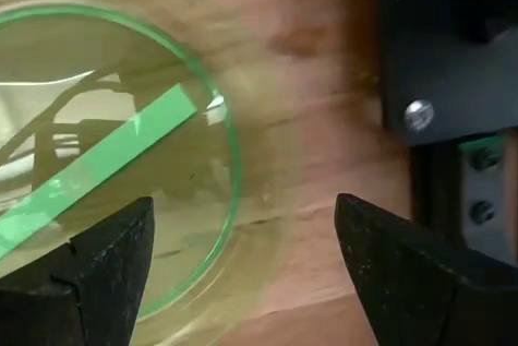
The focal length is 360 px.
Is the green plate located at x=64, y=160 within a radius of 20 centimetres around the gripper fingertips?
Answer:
Yep
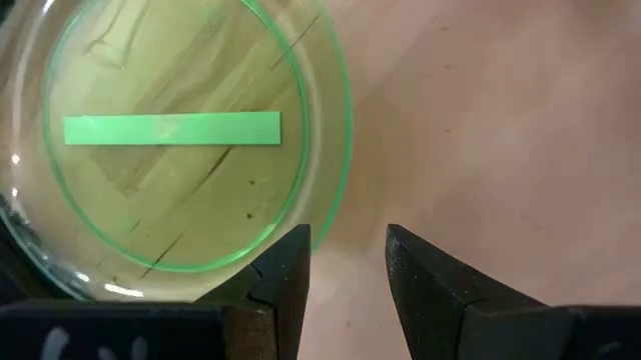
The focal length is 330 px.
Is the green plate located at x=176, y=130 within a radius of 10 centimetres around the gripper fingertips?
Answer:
Yep
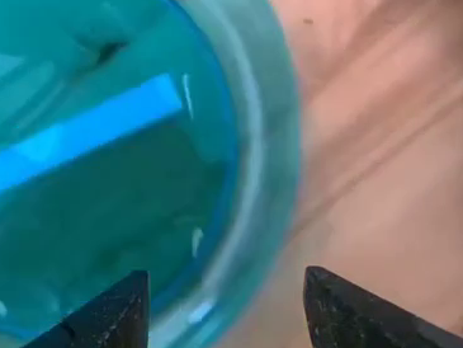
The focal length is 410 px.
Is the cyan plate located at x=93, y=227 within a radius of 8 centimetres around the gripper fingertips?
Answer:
Yep
